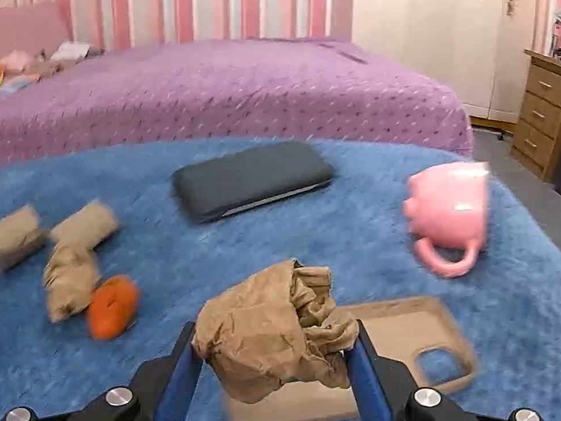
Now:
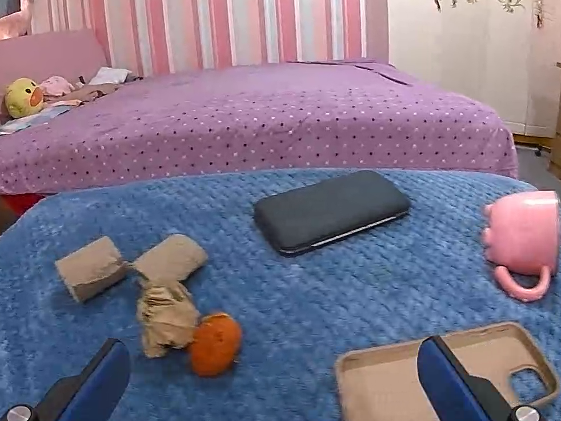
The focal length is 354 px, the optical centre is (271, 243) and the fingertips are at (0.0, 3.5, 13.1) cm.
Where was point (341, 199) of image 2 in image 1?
[261, 167]
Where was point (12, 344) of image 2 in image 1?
out of view
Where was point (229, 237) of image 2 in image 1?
[148, 204]
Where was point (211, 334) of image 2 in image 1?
[107, 297]
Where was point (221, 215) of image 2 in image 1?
[145, 183]
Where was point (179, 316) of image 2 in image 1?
[78, 279]
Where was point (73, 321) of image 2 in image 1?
out of view
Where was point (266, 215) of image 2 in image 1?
[184, 182]
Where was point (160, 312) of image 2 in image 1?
[60, 276]
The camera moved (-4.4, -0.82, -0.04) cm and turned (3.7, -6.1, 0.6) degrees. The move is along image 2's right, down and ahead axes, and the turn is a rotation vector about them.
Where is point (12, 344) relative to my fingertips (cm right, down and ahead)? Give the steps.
In image 1: out of view, so can't triangulate
Depth by eye ≈ 22.1 cm
Right of the camera ≈ -20.9 cm
Down from the camera ≈ 8.1 cm
From the fingertips = (right, down, depth) - fingertips = (-20.9, 8.1, 22.1) - (0.0, 3.5, 13.1) = (-20.9, 4.6, 9.0) cm
Between the fingers? no
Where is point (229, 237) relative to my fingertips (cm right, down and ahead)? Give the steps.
In image 1: (148, 204)
Lens distortion: too large to triangulate
Depth by eye ≈ 33.6 cm
Right of the camera = (x - centre x) * depth / focal length = (229 - 271) * 33.6 / 354 = -4.0 cm
Down from the camera = (y - centre y) * depth / focal length = (237 - 243) * 33.6 / 354 = -0.6 cm
From the fingertips = (right, down, depth) - fingertips = (-4.0, -0.6, 33.6) - (0.0, 3.5, 13.1) = (-4.0, -4.1, 20.5) cm
Between the fingers? no
